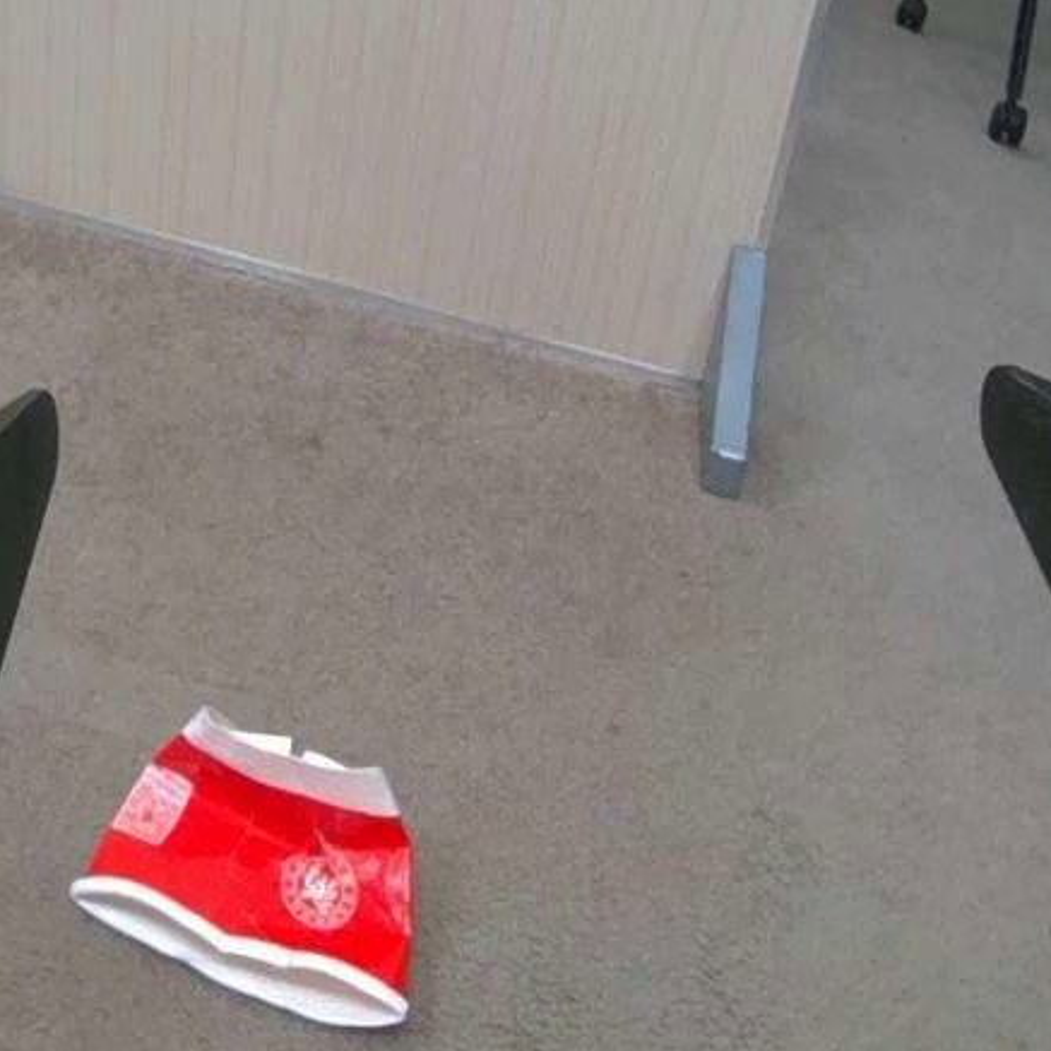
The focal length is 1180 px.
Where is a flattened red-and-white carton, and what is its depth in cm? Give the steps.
Pixel: (256, 864)
Opposite edges: (119, 808), (415, 923)
Apparent size = √((415 − 119)² + (923 − 808)²) = 318 px
Real size ≈ 15.6 cm
Distance = focal length × real size / apparent size = 1180 × 15.6 / 318 = 57.9 cm
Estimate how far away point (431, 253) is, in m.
1.034
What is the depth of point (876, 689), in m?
0.806
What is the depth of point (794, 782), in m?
0.724
